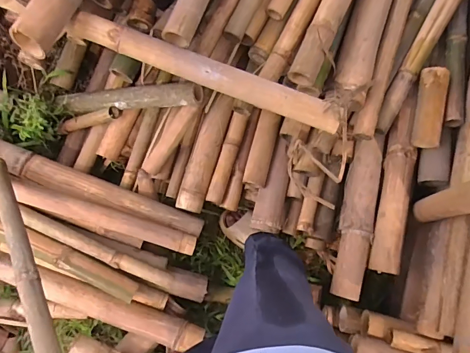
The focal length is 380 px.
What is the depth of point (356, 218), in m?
0.892
